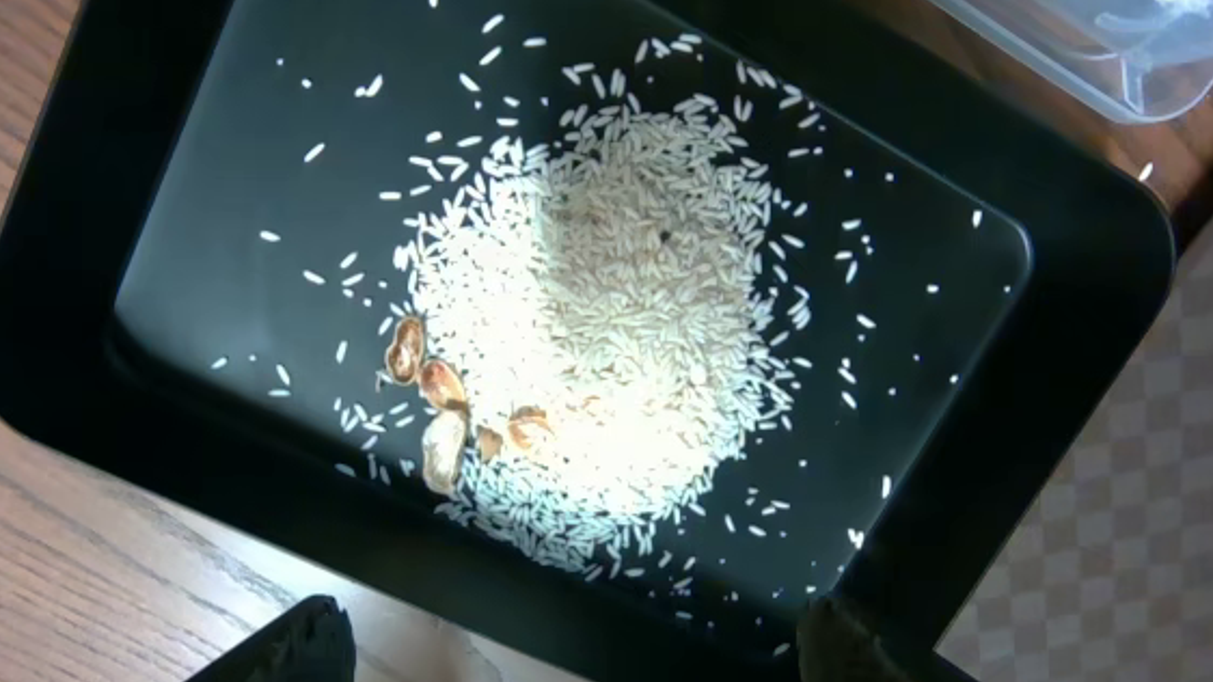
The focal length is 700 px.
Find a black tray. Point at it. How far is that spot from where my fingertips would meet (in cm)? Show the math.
Where the fingertips would meet: pixel (564, 631), depth ≈ 9.5 cm
Black tray: pixel (98, 339), depth ≈ 20.6 cm
Ahead = object depth − fingertip depth = 20.6 − 9.5 = 11.1 cm
Right of the fingertips ≈ -14.0 cm
Down from the fingertips ≈ -4.7 cm
Straight-line distance = √(ahead² + right² + down²) = √(11.1² + (-14.0)² + (-4.7)²) = 18.5 cm
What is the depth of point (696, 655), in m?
0.234
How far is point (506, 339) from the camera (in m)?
0.213
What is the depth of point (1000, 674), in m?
0.252
